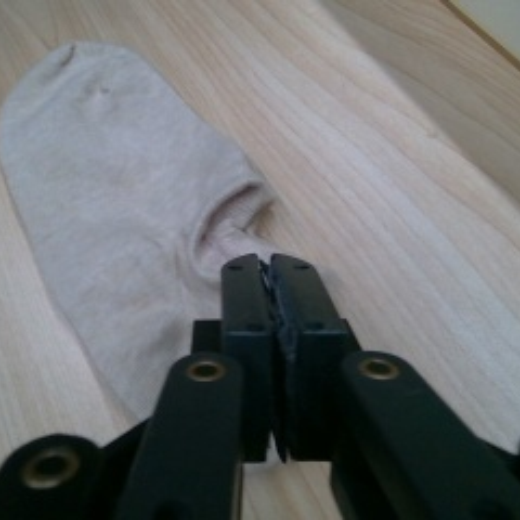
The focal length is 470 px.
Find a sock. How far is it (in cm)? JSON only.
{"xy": [139, 193], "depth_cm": 18.6}
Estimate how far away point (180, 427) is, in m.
0.05
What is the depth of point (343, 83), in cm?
19.2
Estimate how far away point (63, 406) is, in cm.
15.9
